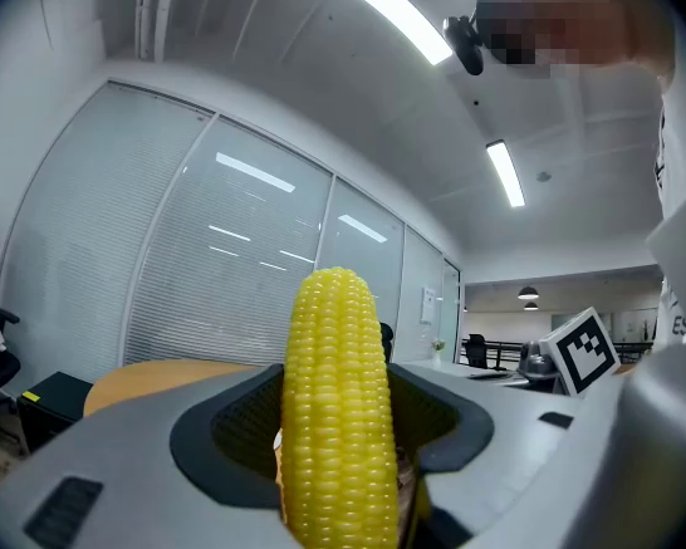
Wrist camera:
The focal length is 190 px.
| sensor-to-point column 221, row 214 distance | 1.01 m |
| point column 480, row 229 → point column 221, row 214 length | 4.08 m |
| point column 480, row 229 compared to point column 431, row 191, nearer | point column 431, row 191 |
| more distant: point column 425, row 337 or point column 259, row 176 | point column 425, row 337 |
